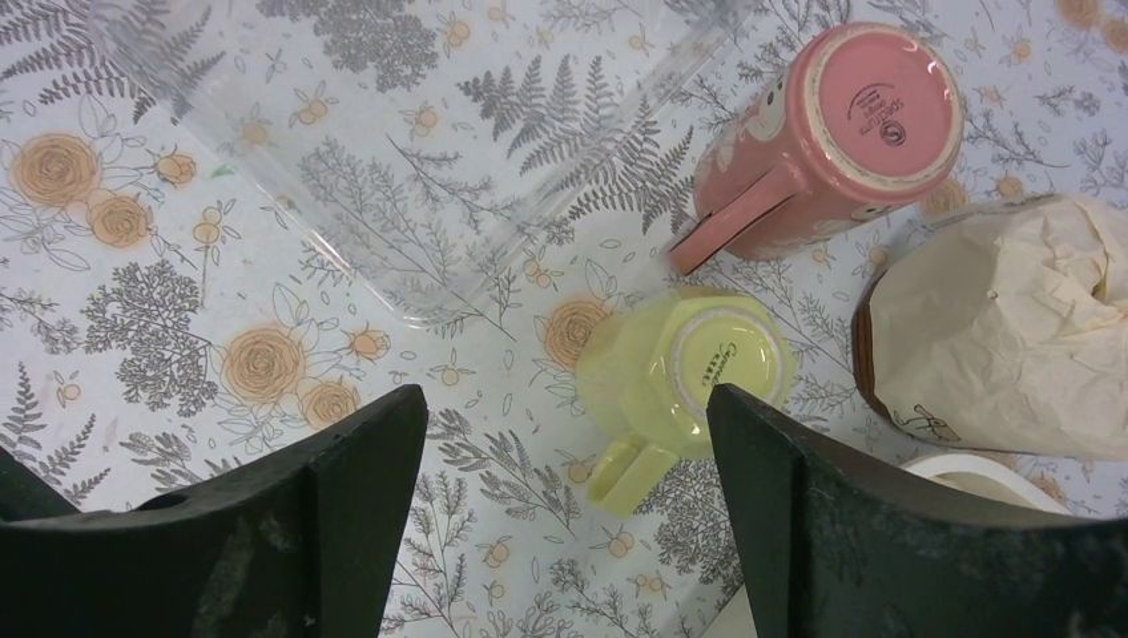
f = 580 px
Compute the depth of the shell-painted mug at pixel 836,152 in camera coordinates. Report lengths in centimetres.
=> 24.2cm
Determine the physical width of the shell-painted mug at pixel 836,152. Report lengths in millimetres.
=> 78mm
